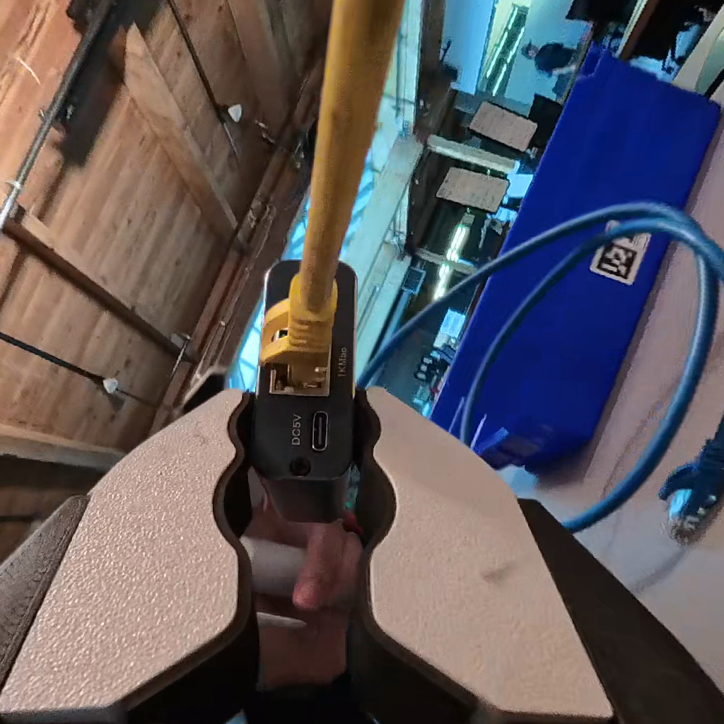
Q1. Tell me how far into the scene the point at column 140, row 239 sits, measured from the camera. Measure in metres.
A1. Around 4.552 m

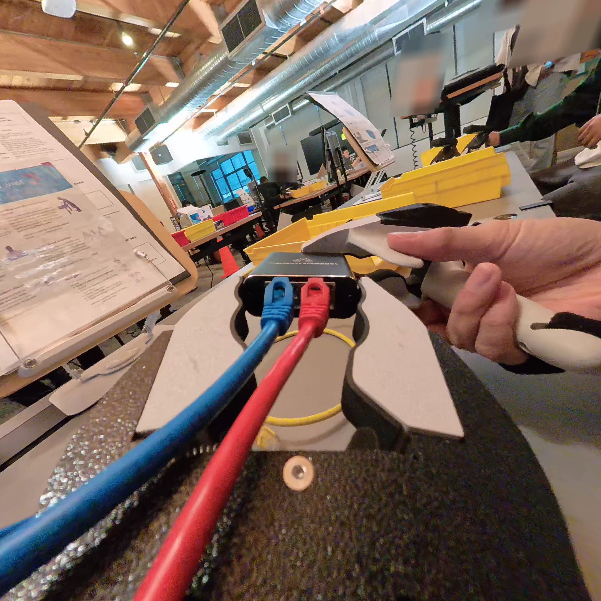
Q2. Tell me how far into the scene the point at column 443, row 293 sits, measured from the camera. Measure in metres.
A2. Around 0.165 m

